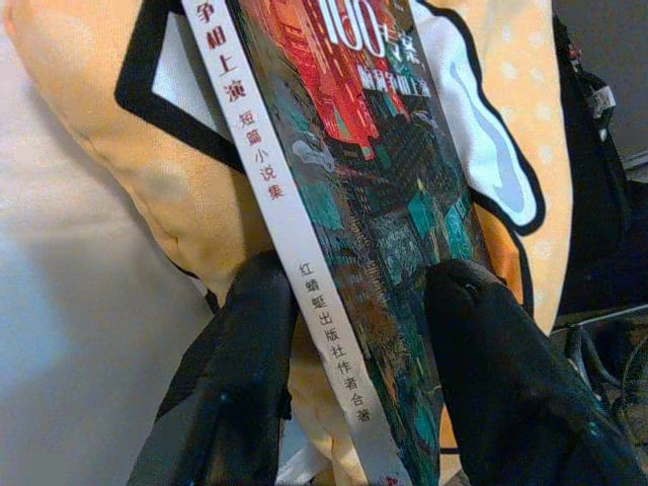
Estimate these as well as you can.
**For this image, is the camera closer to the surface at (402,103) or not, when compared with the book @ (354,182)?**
No

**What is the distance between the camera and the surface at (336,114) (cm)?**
11.7 cm

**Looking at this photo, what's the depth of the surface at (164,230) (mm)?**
102 mm

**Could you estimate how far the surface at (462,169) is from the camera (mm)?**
204 mm

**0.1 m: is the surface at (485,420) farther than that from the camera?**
No

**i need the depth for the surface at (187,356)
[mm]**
69 mm

